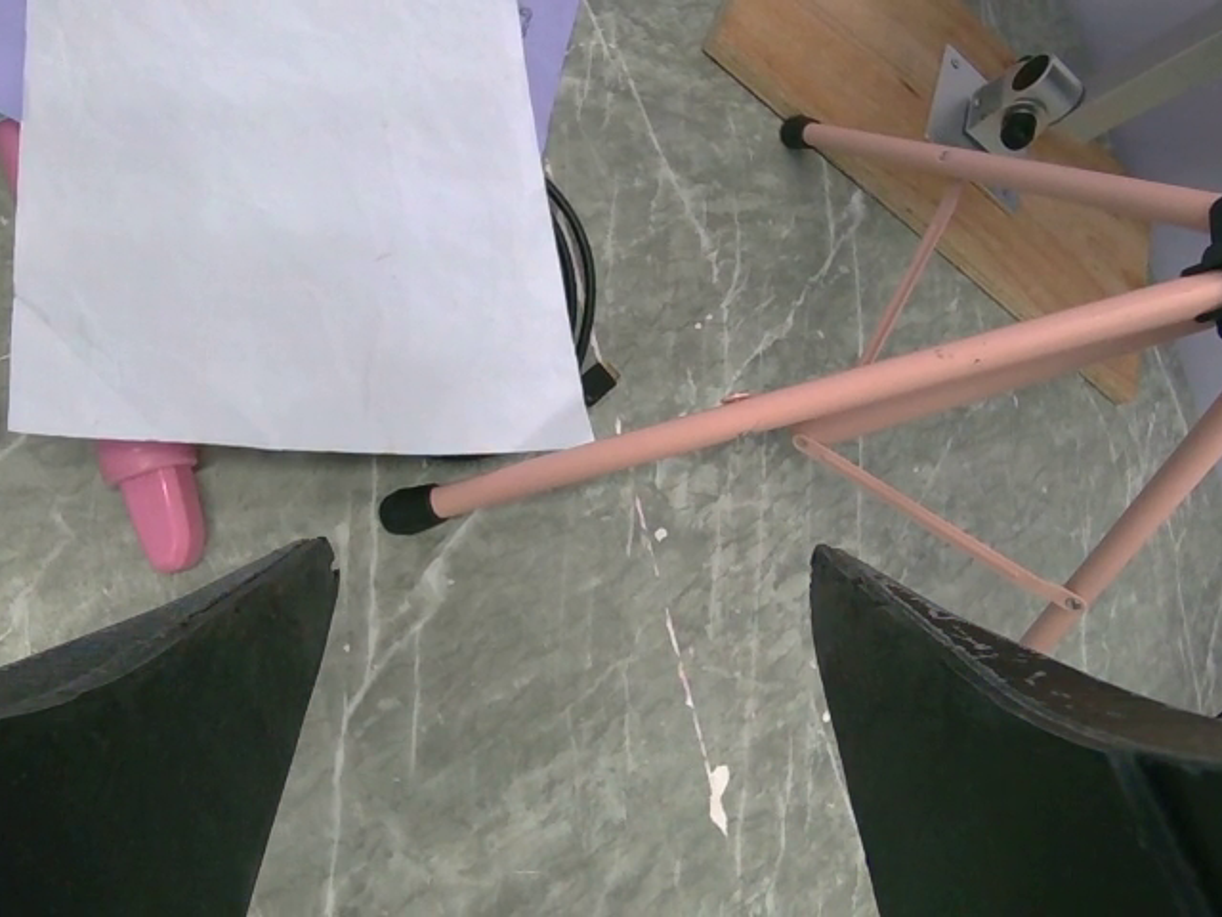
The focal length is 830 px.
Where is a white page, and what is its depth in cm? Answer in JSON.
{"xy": [291, 287], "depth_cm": 31.5}
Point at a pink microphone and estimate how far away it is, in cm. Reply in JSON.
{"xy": [146, 469], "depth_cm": 29.0}
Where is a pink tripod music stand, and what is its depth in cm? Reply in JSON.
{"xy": [909, 386], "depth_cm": 27.3}
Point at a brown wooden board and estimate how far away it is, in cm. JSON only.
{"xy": [837, 58], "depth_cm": 55.1}
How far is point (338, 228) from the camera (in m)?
0.34
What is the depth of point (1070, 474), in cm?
61.0
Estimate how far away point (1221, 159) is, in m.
0.71
